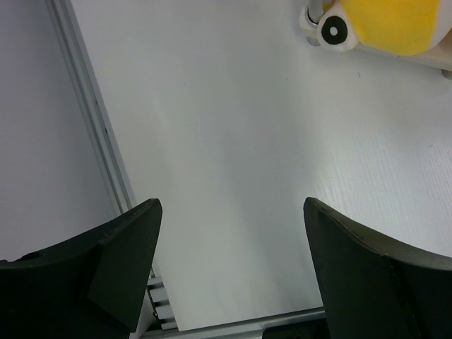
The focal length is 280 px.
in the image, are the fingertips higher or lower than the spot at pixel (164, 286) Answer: Higher
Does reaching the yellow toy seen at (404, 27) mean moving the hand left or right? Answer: Right
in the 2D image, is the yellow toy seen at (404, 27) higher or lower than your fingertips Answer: Higher
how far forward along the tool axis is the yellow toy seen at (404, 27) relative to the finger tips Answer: 5.7 in
